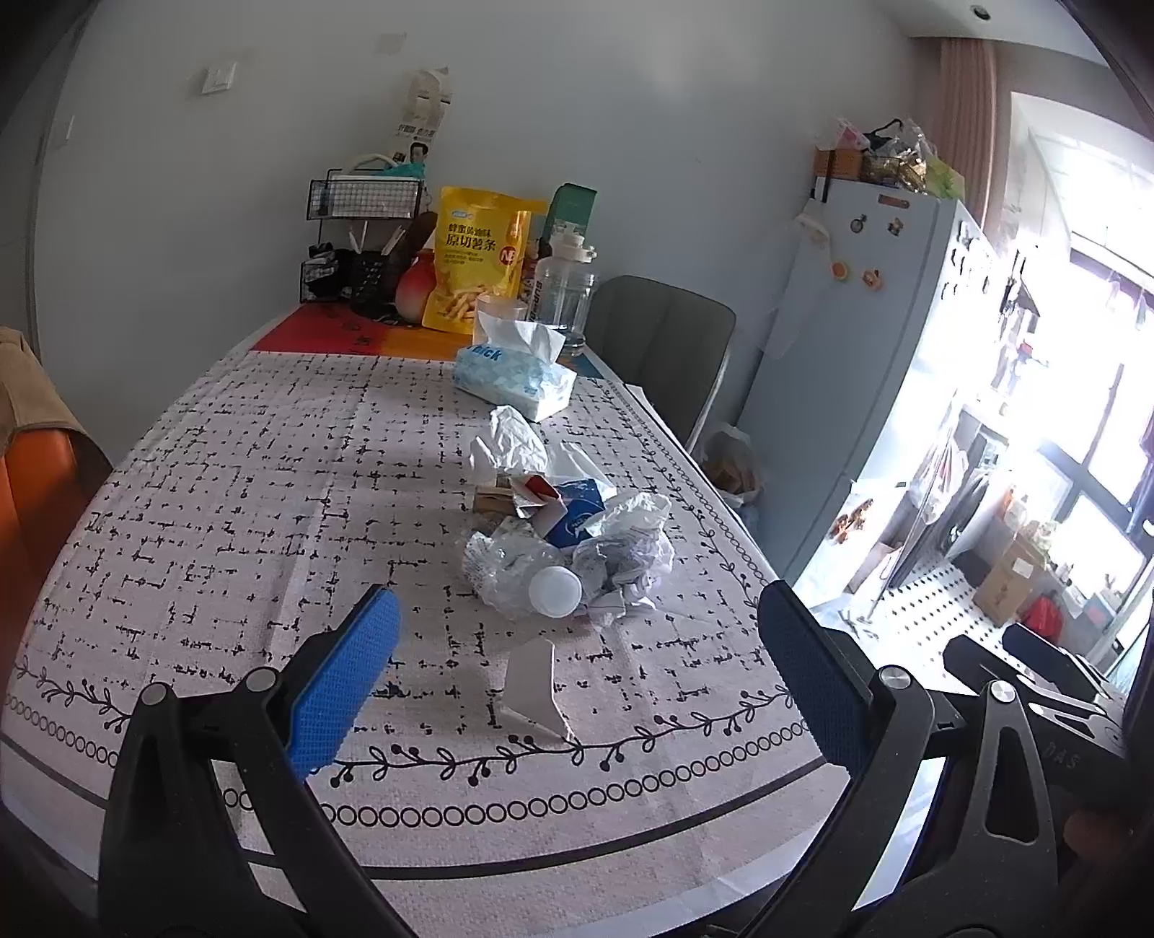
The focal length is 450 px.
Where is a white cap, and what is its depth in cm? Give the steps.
Pixel: (555, 587)
Edges: (528, 592), (581, 592)
Apparent size = 581 - 528 = 53 px
True size: about 3.4 cm
Distance from the camera = focal length * true size / apparent size = 450 * 3.4 / 53 = 28.9 cm
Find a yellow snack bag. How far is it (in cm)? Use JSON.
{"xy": [482, 229], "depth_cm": 74.5}
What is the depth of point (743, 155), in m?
1.023
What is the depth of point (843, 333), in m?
1.079
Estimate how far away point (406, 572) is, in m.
0.299
